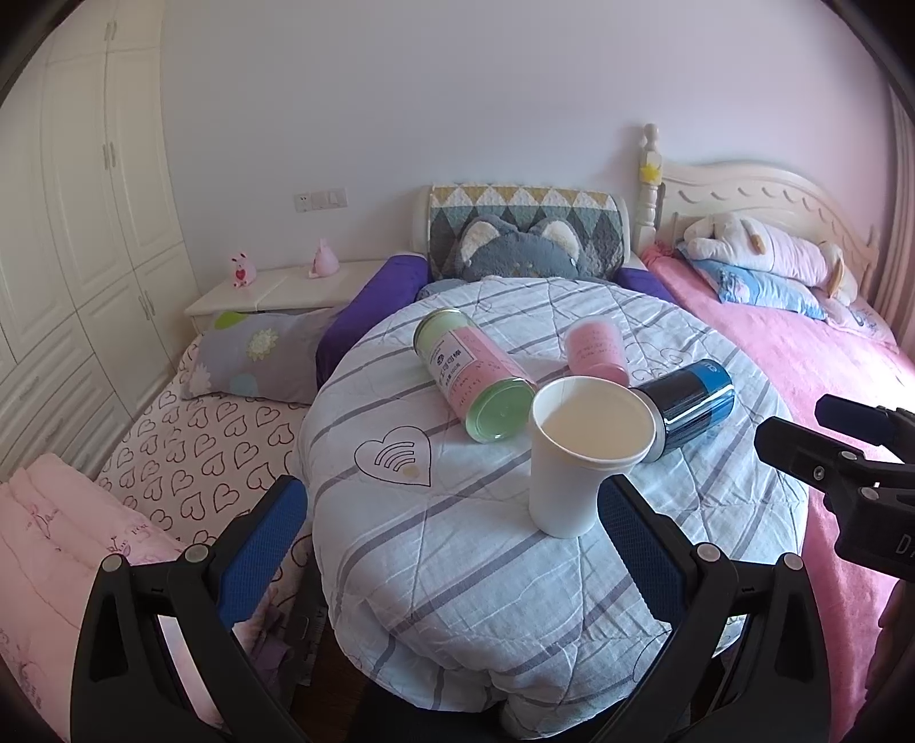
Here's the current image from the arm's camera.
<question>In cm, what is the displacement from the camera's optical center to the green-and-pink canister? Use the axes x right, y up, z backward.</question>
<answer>(1.9, 0.3, -27.1)</answer>
